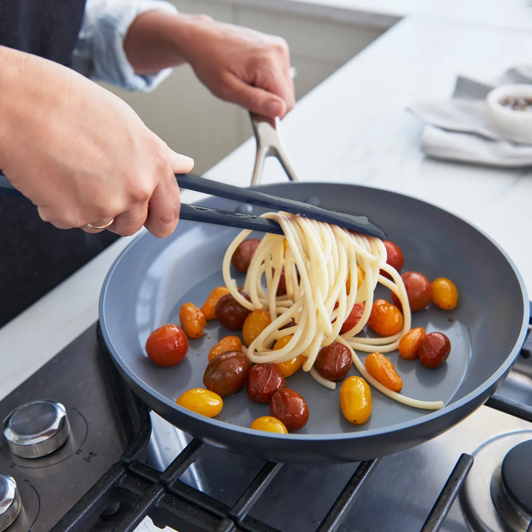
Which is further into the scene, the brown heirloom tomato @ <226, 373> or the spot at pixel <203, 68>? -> The spot at pixel <203, 68> is deeper.
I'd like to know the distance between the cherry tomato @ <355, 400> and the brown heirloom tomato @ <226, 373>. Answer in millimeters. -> That's roughly 93 millimeters.
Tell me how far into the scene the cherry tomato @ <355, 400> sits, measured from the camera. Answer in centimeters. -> The depth is 63.9 centimeters.
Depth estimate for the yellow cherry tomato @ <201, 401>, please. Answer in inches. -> Depth: 25.1 inches.
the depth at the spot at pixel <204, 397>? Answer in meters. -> It's about 0.640 meters away.
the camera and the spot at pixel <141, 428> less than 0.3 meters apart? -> No.
